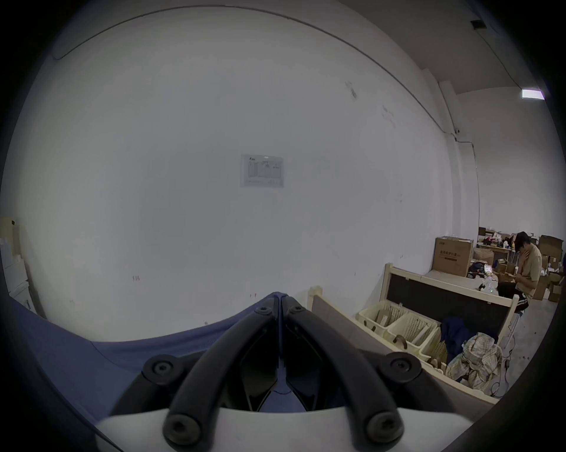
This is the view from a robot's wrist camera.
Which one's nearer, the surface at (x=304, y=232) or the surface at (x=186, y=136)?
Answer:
the surface at (x=186, y=136)
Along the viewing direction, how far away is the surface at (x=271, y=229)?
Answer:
84.7 centimeters
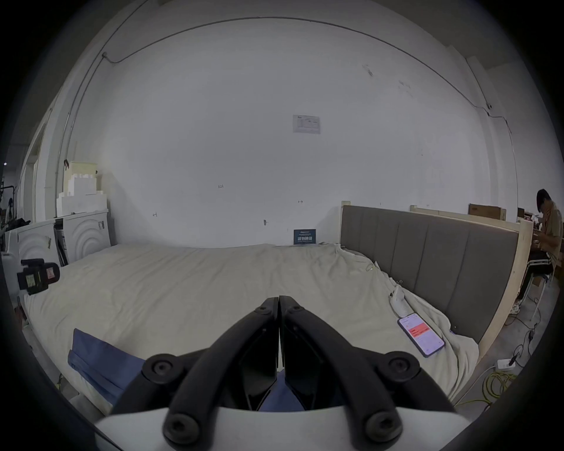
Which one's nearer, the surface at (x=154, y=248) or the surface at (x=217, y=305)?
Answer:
the surface at (x=217, y=305)
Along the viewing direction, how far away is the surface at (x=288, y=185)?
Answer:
124.4 centimeters
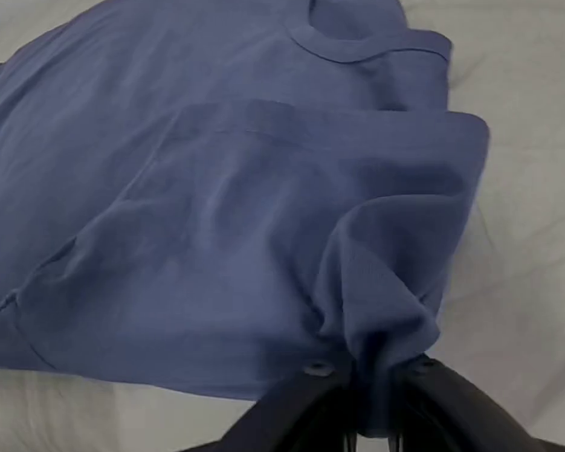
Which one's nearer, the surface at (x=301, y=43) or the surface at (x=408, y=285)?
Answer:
the surface at (x=408, y=285)
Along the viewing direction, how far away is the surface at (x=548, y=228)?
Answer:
11.4 centimeters
